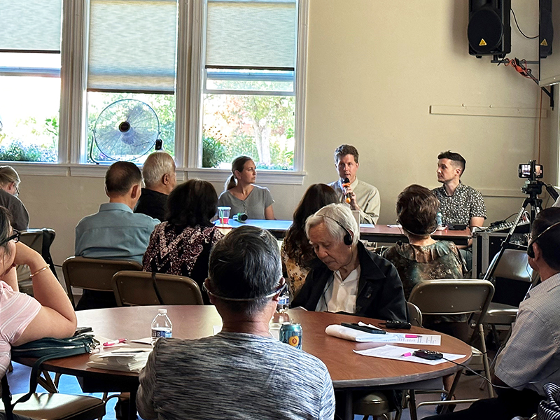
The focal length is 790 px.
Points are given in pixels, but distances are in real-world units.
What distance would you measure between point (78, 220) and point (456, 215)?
11.8ft

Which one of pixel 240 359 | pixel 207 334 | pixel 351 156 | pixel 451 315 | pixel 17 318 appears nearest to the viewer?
pixel 240 359

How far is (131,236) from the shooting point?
4382 millimetres

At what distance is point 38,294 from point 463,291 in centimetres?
211

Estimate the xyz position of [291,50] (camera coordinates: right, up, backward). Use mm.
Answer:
(110, 1520, -7522)

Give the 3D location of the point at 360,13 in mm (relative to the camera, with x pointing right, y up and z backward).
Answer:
(759, 1844, -7412)

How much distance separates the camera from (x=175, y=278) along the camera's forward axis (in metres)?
3.62

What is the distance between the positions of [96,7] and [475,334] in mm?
5192

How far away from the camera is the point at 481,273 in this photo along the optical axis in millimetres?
5457

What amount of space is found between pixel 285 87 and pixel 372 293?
15.5ft

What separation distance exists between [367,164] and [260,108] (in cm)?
117

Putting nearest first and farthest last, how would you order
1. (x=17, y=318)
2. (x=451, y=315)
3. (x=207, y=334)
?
(x=17, y=318), (x=207, y=334), (x=451, y=315)

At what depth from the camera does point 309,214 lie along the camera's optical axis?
383 centimetres

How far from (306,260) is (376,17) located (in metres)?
4.35

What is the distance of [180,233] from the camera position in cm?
400

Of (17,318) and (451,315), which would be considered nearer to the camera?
(17,318)

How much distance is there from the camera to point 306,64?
7.45m

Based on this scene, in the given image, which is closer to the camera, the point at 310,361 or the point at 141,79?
the point at 310,361

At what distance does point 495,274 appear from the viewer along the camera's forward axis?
5.00 metres

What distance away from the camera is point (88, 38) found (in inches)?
300

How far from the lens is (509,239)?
16.9 feet

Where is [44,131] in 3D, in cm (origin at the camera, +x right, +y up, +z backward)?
(-234, 77, -778)

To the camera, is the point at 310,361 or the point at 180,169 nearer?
the point at 310,361
